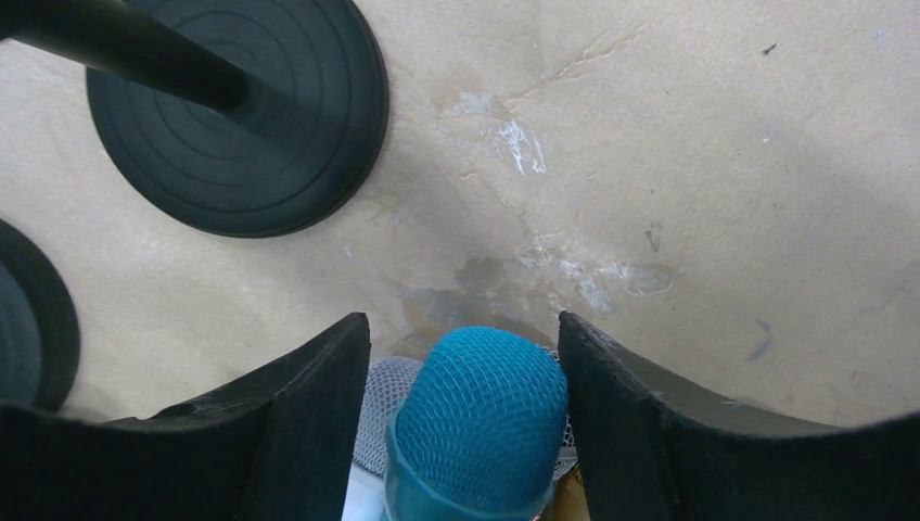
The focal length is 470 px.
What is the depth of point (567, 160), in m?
0.193
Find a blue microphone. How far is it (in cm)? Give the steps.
Pixel: (477, 423)
Edges: (390, 421), (563, 430)
Span in pixels = √((563 − 390)² + (430 − 421)²) = 173 px
Physical span ≈ 4.7 cm
Depth = focal length × physical span ÷ span in pixels = 470 × 4.7 ÷ 173 = 12.8 cm
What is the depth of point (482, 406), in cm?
11.9
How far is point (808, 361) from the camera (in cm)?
21.0
